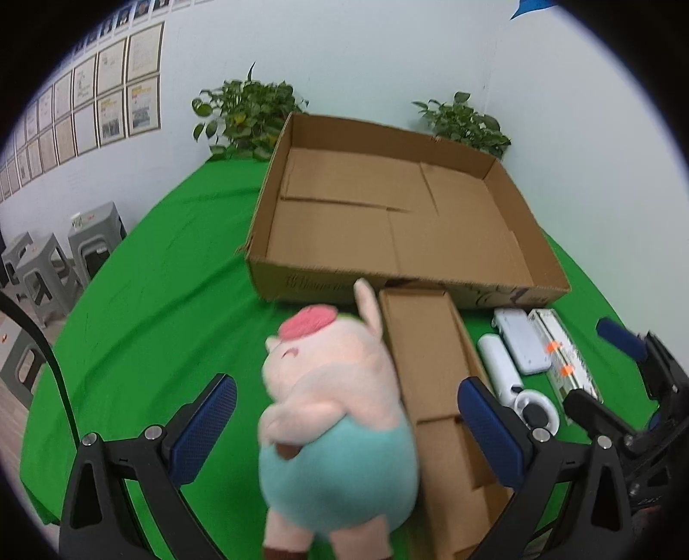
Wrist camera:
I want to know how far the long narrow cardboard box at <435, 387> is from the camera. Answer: 0.214 m
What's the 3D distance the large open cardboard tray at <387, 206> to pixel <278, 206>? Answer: 0.165 m
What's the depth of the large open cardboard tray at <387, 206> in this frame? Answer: 0.391 m
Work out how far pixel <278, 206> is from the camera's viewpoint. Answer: 0.359 m
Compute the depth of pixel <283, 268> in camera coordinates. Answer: 0.242 m
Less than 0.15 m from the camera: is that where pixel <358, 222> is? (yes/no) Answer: no
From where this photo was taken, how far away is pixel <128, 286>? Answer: 0.324 m
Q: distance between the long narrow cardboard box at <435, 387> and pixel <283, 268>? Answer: 0.175 m
